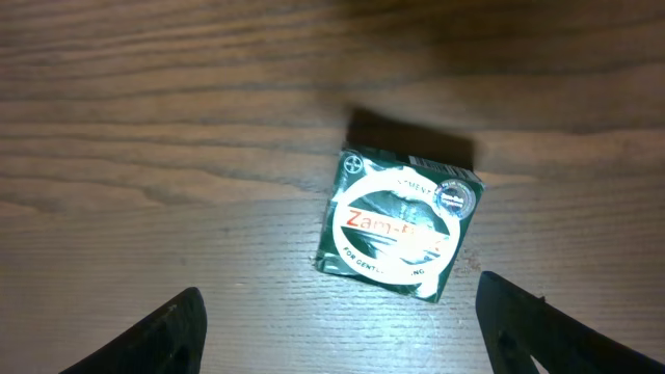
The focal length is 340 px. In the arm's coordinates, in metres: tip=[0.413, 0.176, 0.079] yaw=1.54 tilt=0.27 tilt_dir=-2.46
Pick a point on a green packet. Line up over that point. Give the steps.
Green packet: pixel (402, 204)
Going straight down, the gripper lands at: (353, 234)
Error right in the image ≈ 0.021 m
Error up in the image ≈ 0.016 m
Image right, in the arm's axes = (cos(yaw), sin(yaw)) = (cos(1.54), sin(1.54)) = (0.031, 1.000)
Image up, in the arm's axes = (-sin(yaw), cos(yaw)) = (-1.000, 0.031)
Move = error right * image right + error up * image up = 0.021 * (0.031, 1.000) + 0.016 * (-1.000, 0.031) = (-0.015, 0.021) m
Goal = tip + move = (0.413, 0.176) + (-0.015, 0.021) = (0.398, 0.197) m
Length of the move = sqrt((-0.015)^2 + 0.021^2) = 0.026 m
Lined up before the move (within 0.02 m)? 0.026 >= 0.02, so no
